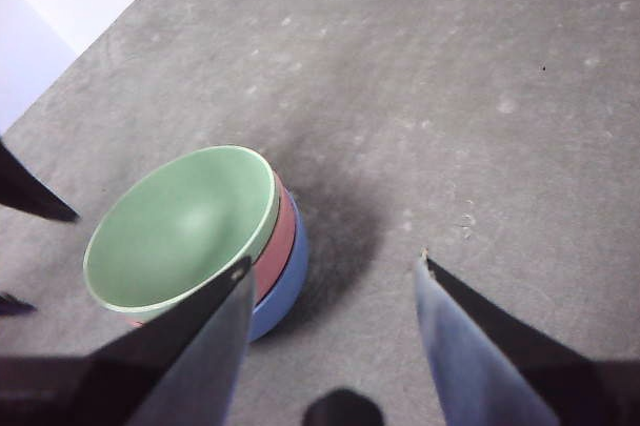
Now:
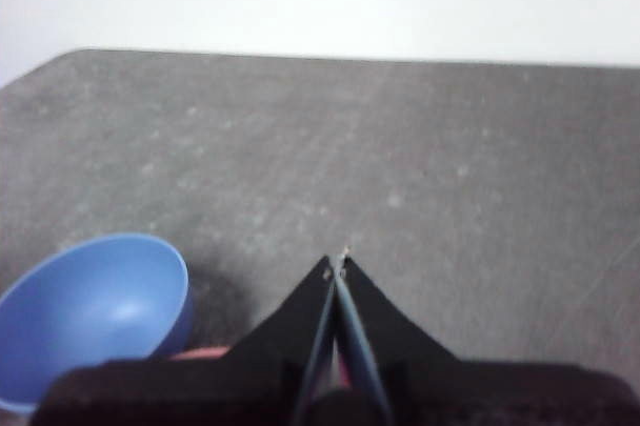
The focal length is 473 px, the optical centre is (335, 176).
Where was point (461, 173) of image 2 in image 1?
[589, 64]
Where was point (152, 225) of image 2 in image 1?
[261, 150]
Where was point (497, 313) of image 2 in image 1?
[625, 236]
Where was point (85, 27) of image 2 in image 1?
out of view
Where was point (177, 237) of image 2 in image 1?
[284, 161]
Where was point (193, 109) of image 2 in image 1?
[287, 19]
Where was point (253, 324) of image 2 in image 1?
[361, 250]
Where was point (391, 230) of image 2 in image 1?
[501, 143]
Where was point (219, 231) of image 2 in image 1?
[322, 153]
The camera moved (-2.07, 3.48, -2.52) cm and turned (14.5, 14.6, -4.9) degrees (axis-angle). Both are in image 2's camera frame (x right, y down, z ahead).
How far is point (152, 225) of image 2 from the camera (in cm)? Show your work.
Same point in image 1: (261, 150)
Lens distortion: small
Without the rotation = (261, 150) rotated by (-14.5, -14.6, 4.9) degrees = (124, 262)
Parallax in y = 262 - 225 = 37 px
Pixels from centre = 262 - 176 = 86 px
Depth = (focal length * move down - pixels from centre * move ahead) / parallax = (473 * 3.48 - 86 * (-2.52)) / 37 = (1646.04 - (-216.72)) / 37 = 1862.76 / 37 = 50.3 cm
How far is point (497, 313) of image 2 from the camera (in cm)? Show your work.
Same point in image 1: (625, 236)
Lens distortion: small
Without the rotation = (625, 236) rotated by (-14.5, -14.6, 4.9) degrees = (481, 370)
Parallax in y = 370 - 313 = 57 px
Pixels from centre = 370 - 176 = 194 px
Depth = (focal length * move down - pixels from centre * move ahead) / parallax = (473 * 3.48 - 194 * (-2.52)) / 57 = (1646.04 - (-488.88)) / 57 = 2134.92 / 57 = 37.5 cm
